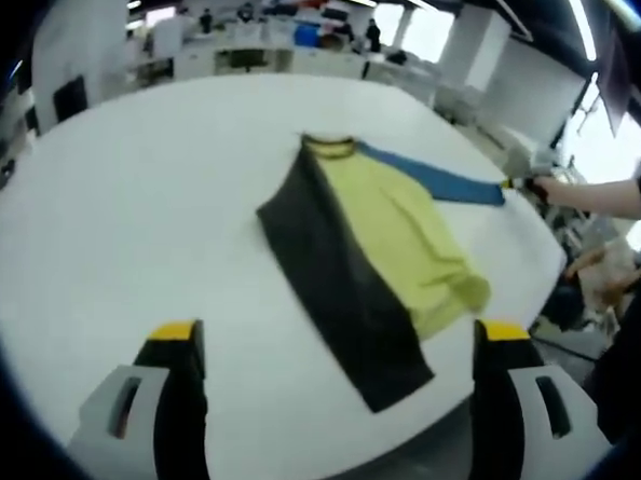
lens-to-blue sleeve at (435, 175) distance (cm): 48.5
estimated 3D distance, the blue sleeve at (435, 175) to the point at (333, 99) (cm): 44.6
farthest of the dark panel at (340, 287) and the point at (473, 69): point at (473, 69)
